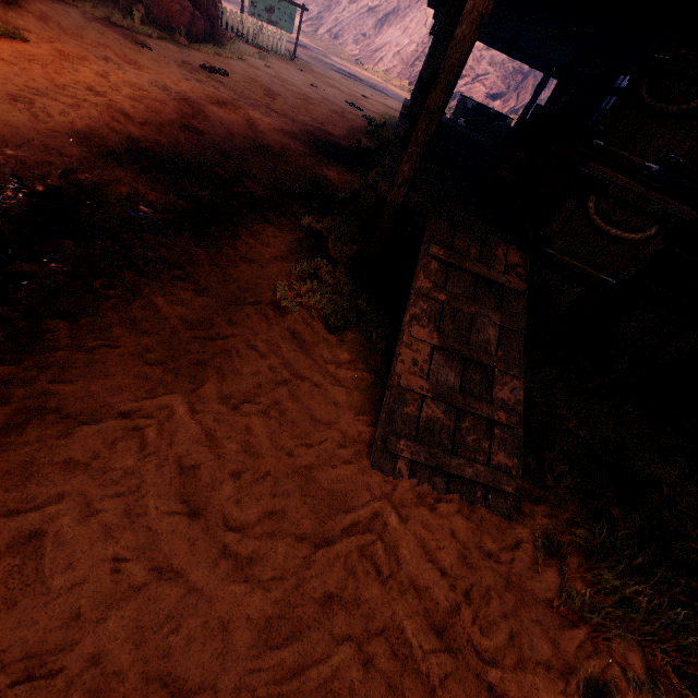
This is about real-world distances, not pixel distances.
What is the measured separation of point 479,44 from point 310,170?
4451 centimetres

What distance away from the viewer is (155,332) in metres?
2.46

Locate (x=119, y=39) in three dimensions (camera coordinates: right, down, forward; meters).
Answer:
(-5.70, -7.68, 8.66)

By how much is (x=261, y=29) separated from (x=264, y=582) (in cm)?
2386

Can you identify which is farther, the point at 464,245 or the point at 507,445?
the point at 464,245

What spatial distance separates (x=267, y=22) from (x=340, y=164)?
17.8m

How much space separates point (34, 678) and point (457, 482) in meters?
2.15

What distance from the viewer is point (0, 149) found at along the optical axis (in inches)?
135

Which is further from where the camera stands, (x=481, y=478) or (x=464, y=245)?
(x=464, y=245)

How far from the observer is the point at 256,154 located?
19.3 feet

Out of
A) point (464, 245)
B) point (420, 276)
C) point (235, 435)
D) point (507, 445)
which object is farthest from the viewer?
point (464, 245)

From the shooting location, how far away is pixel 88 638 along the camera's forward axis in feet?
4.28

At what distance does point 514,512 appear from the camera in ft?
7.75

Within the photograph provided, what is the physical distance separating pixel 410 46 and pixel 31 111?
48864 millimetres

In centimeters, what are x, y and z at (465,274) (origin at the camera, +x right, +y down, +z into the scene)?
(105, -67, 315)

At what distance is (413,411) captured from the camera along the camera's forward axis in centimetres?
247

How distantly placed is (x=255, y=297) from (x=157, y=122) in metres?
4.37

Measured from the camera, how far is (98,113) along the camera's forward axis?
4891mm

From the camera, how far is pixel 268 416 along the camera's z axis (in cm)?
226

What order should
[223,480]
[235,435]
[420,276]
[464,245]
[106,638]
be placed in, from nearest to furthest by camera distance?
[106,638] → [223,480] → [235,435] → [420,276] → [464,245]

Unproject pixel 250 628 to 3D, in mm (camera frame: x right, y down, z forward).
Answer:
(-420, 1190, 1484)

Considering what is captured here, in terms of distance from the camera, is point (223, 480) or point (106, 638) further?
point (223, 480)

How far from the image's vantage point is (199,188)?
425 centimetres
